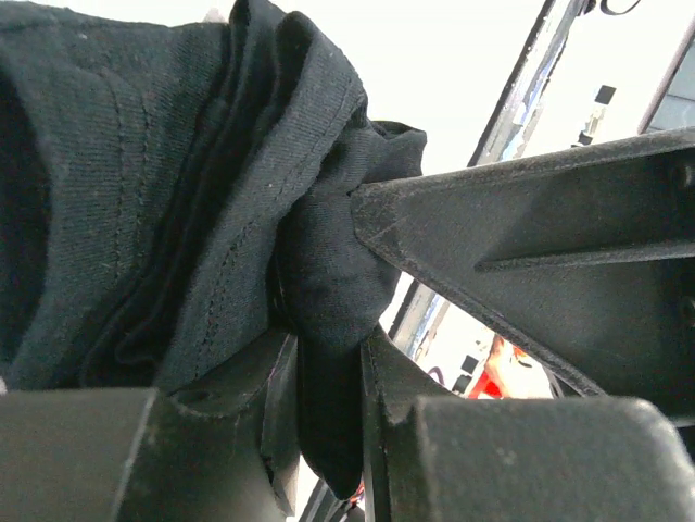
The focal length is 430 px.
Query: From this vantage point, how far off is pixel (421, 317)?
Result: 354mm.
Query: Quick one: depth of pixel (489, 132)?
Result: Roughly 295mm.
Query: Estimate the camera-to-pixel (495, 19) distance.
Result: It's roughly 203mm from the lens.
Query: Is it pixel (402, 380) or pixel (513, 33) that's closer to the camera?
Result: Pixel (402, 380), by the look of it.
